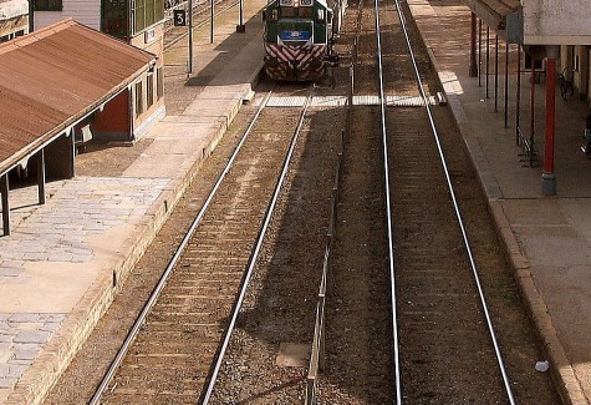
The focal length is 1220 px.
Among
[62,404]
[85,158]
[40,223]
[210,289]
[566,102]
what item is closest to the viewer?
[62,404]

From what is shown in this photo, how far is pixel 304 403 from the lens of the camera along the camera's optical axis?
1262 cm

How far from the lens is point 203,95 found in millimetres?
34026

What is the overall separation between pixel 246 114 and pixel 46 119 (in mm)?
14524

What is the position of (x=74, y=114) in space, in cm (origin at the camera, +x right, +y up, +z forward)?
(-340, 136, 1868)

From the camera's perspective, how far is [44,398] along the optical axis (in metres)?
12.8

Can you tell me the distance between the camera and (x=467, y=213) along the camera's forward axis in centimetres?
2098

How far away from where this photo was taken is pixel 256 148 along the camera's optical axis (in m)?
27.2

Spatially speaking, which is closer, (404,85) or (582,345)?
(582,345)

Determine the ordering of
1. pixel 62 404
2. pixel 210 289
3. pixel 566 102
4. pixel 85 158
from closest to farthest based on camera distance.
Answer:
pixel 62 404
pixel 210 289
pixel 85 158
pixel 566 102

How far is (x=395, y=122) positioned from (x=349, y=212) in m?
9.27

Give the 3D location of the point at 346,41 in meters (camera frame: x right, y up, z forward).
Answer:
(1.97, 6.24, 47.99)

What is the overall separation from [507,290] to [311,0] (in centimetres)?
2129

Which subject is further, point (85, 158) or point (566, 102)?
point (566, 102)

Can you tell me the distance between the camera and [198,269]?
17.8 metres

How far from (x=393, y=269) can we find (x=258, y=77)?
21763 mm

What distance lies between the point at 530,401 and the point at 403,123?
17.5 meters

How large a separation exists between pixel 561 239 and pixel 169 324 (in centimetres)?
650

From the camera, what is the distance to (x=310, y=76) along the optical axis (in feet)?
121

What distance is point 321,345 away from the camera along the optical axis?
14086 mm

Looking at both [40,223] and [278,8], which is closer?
[40,223]

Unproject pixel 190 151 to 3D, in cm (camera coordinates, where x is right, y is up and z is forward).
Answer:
(-222, 108, 2592)

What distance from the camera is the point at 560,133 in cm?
2726
